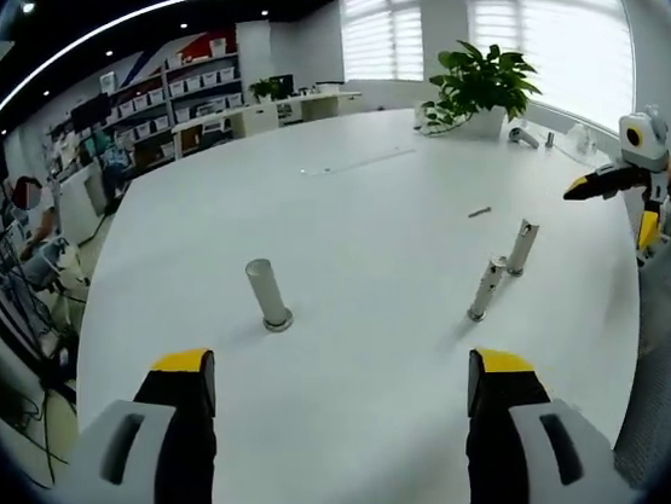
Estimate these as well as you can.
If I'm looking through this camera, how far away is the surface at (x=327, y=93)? Around 2.99 metres.
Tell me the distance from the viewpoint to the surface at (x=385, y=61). That's 2.75 metres.
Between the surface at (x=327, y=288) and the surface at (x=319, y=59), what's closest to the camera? Going with the surface at (x=327, y=288).
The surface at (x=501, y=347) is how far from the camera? The camera is 0.17 metres from the surface at (x=501, y=347).
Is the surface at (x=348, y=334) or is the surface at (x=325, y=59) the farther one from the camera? The surface at (x=325, y=59).
